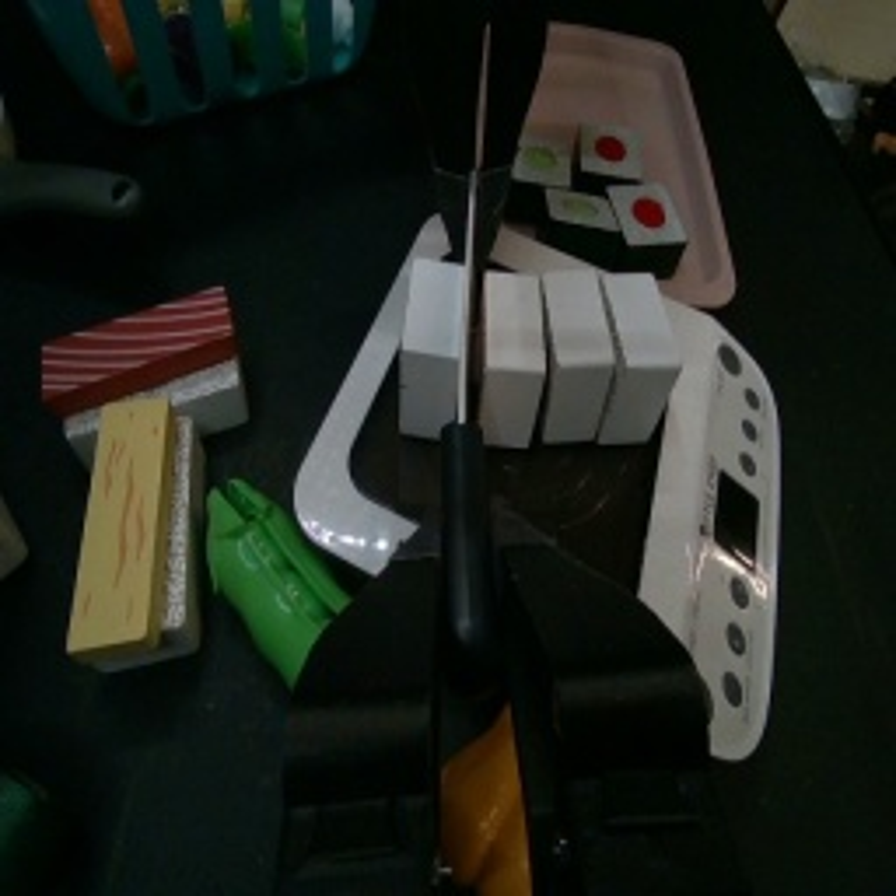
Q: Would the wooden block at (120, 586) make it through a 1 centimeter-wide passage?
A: no
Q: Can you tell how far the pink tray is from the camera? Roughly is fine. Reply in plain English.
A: Close to 37 centimeters.
